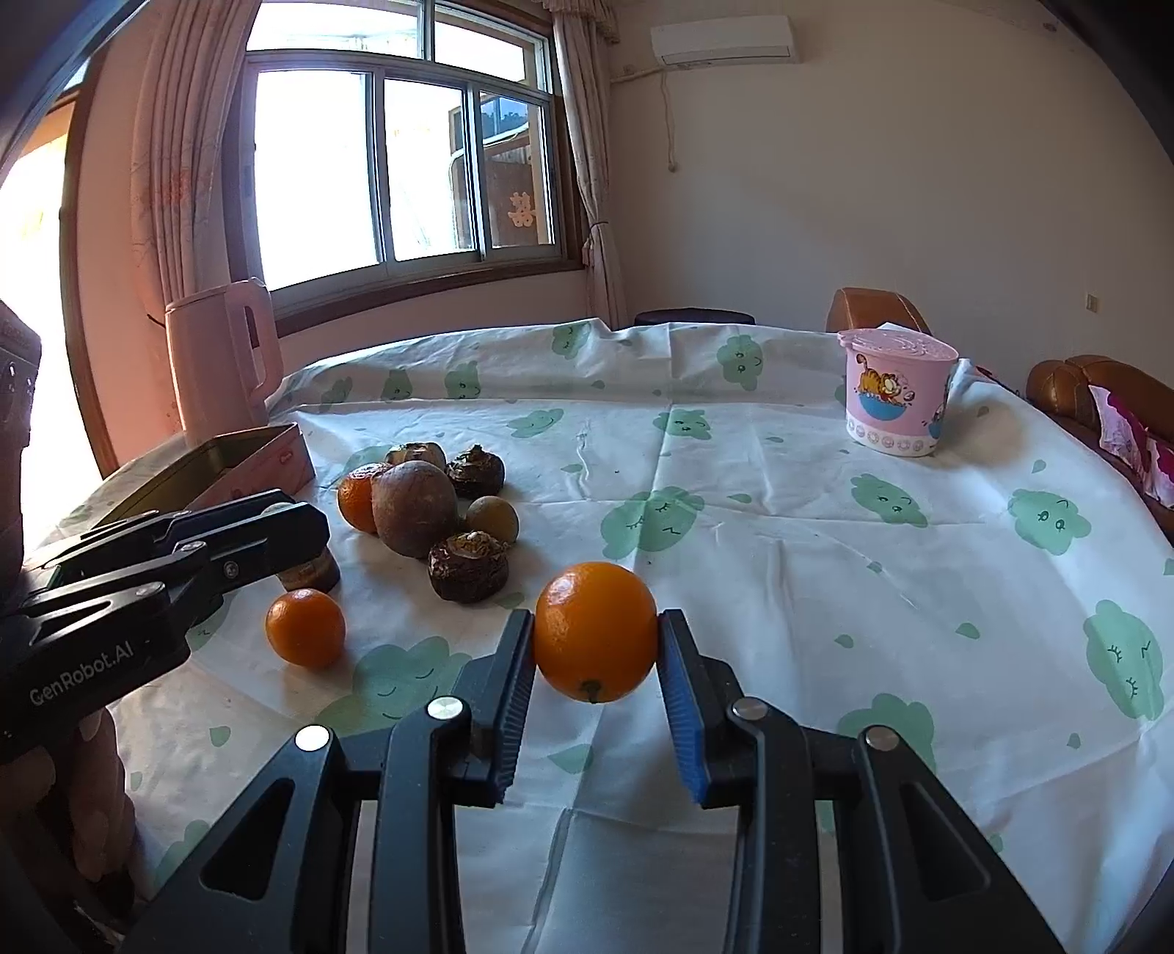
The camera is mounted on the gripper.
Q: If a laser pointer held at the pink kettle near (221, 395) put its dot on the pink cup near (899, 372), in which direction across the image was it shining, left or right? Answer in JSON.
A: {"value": "right"}
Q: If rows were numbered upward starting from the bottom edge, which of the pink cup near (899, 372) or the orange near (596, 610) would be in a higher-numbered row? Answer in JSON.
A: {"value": "the pink cup"}
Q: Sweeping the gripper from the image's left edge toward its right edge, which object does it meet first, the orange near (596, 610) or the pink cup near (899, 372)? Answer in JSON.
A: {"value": "the orange"}
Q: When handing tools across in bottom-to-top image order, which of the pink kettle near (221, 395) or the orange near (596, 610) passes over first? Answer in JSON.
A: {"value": "the orange"}
